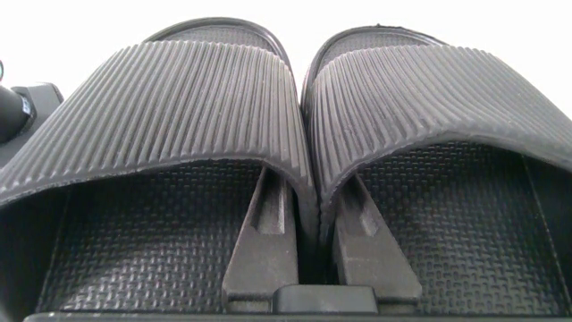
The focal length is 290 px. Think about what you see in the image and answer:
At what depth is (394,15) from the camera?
0.34 meters

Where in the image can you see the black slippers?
[206,98]
